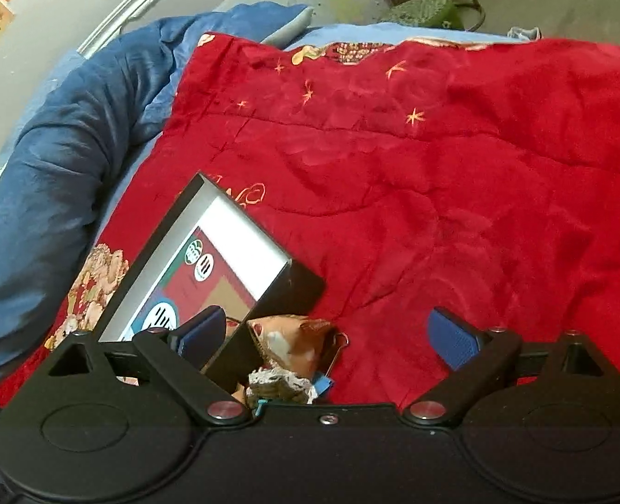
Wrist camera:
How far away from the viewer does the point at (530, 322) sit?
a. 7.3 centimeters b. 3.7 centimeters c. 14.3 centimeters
c.
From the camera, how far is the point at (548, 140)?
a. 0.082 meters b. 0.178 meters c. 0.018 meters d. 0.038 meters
b.
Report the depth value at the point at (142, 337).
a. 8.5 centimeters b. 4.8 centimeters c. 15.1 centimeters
a.
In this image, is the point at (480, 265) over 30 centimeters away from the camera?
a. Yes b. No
b.
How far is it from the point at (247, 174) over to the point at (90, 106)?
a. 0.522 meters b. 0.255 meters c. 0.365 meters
a.
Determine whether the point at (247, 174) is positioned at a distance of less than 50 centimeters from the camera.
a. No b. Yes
b.
